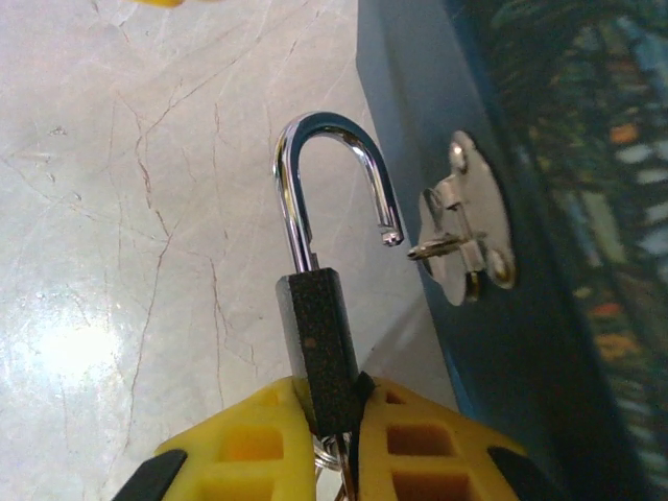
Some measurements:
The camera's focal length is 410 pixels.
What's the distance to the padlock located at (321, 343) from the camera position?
Roughly 7.3 cm.

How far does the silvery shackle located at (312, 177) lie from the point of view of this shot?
Maybe 12.7 cm.

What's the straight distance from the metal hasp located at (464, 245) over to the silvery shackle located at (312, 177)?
approx 6.8 cm

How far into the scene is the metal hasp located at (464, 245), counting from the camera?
Roughly 6.9 cm from the viewpoint.

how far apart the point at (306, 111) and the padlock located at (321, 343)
Estimated: 8.6 cm.

